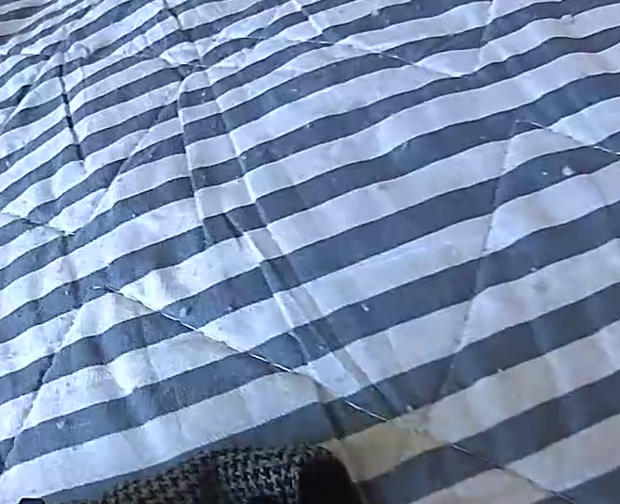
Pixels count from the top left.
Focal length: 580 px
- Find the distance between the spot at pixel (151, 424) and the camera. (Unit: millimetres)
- Approximately 141 mm
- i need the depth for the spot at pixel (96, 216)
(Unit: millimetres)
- Approximately 182 mm
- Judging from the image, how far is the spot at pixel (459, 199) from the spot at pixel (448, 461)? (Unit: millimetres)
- Approximately 71 mm
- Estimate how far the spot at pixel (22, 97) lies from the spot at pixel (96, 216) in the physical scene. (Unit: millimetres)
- Approximately 95 mm
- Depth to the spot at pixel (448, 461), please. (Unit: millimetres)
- Approximately 125 mm
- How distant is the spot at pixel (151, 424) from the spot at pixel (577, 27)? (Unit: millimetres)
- Approximately 199 mm
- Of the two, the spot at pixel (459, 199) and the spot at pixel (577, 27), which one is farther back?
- The spot at pixel (577, 27)
